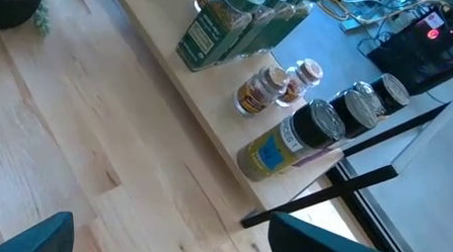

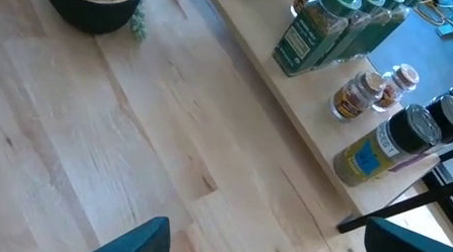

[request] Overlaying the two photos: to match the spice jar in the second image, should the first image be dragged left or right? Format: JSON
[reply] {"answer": "right"}
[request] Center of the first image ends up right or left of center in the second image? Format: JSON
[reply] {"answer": "right"}
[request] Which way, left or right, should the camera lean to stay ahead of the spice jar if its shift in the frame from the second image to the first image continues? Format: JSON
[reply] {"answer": "left"}
